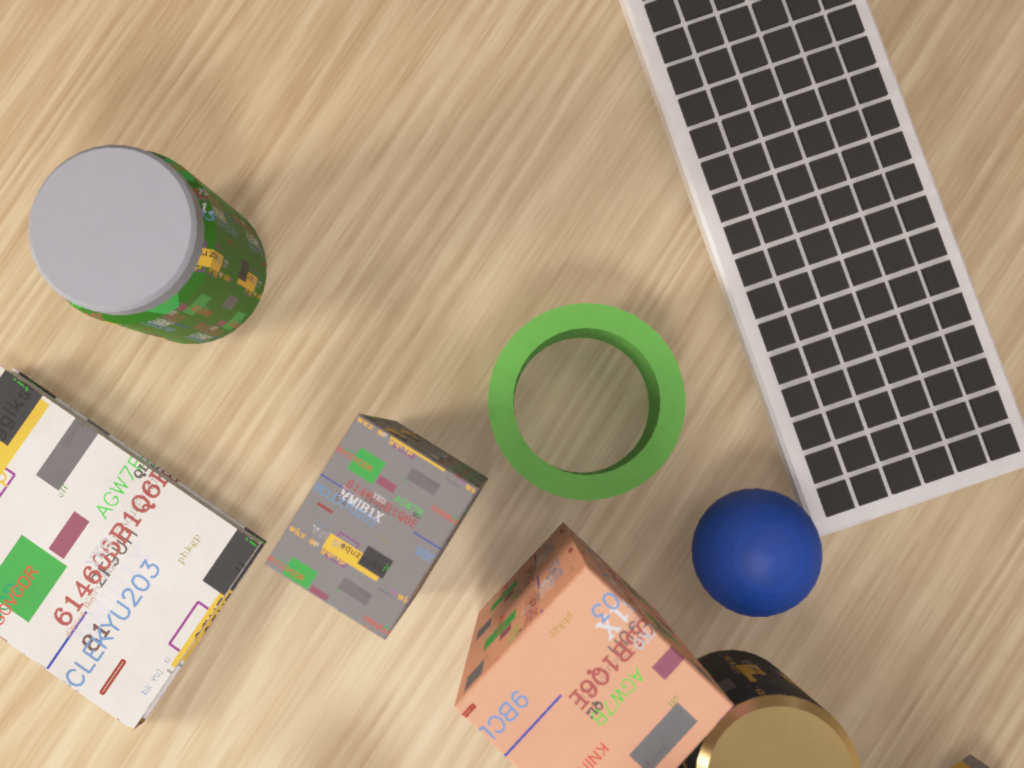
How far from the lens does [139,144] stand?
0.584 meters

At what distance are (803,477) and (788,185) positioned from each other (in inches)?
6.33

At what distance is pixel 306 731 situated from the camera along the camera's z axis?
1.846ft

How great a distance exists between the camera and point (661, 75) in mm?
569

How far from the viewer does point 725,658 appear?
1.767ft

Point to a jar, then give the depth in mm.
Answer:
(146, 246), 457 mm

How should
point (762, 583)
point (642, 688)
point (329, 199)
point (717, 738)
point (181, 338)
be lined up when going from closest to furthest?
1. point (642, 688)
2. point (717, 738)
3. point (762, 583)
4. point (181, 338)
5. point (329, 199)

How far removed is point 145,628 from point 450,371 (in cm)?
21.6

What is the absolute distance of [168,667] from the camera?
0.548 metres

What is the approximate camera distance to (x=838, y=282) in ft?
1.830

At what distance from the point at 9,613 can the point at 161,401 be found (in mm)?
139

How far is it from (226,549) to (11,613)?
12.1cm

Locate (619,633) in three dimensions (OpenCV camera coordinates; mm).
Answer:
(38, 89, 361)

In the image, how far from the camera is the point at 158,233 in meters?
0.458

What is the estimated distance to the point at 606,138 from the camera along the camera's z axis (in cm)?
58.1

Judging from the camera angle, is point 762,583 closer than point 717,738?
No

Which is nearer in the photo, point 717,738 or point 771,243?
point 717,738

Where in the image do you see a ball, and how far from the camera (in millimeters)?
(757, 552), 501 millimeters

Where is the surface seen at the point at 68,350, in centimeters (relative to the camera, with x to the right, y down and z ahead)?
(-25.2, -1.9, 57.7)
